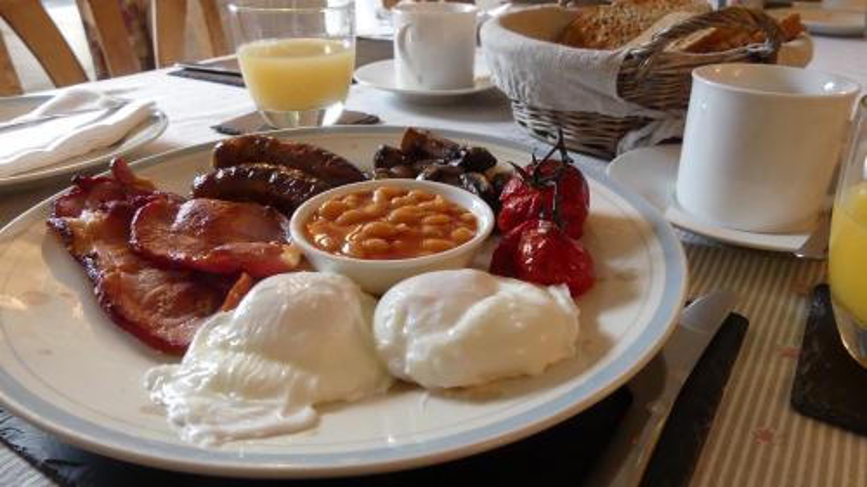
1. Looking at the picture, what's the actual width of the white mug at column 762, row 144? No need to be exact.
around 8 centimeters
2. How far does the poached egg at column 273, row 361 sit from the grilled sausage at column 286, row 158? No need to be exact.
around 18 centimeters
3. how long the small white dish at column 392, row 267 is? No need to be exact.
around 8 centimeters
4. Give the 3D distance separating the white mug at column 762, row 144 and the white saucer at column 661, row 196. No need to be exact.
around 7 centimeters
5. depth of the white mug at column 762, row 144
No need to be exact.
around 51 centimeters
